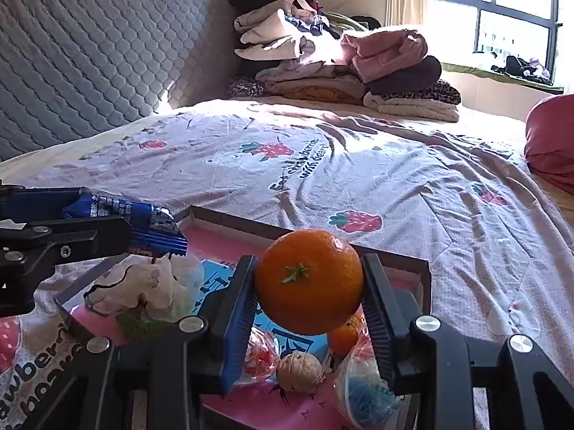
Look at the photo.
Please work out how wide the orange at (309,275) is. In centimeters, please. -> About 3.6 centimeters, judging by the image.
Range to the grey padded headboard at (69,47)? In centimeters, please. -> Roughly 63.8 centimeters.
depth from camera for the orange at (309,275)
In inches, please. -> Maybe 3.8 inches.
